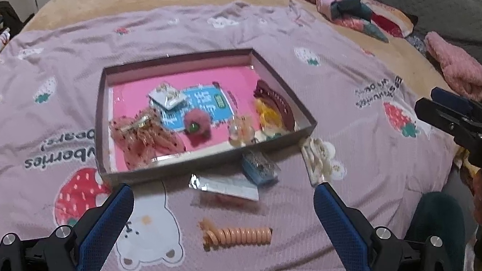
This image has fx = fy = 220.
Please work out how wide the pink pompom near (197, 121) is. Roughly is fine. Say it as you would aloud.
four centimetres
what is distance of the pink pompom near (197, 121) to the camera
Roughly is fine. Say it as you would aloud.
thirty centimetres
